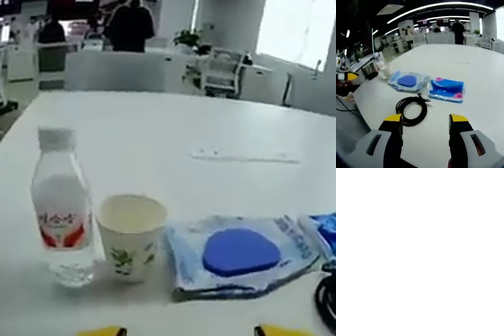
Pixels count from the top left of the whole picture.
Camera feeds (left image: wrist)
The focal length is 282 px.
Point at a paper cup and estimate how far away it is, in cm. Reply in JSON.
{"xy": [129, 234], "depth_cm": 25.4}
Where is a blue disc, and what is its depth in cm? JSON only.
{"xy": [239, 251], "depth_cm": 35.7}
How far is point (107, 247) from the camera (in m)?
0.275
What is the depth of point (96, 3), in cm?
258.7
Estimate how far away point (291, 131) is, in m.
0.915
